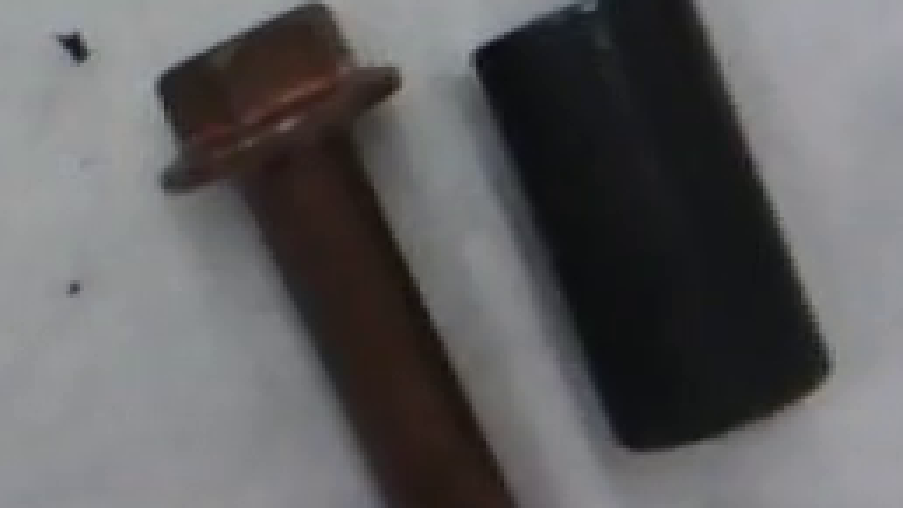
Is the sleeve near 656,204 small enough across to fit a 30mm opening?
Yes
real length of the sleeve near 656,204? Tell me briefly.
It's about 34mm long.
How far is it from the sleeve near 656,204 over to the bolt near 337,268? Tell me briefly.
About 24mm, straight-line.
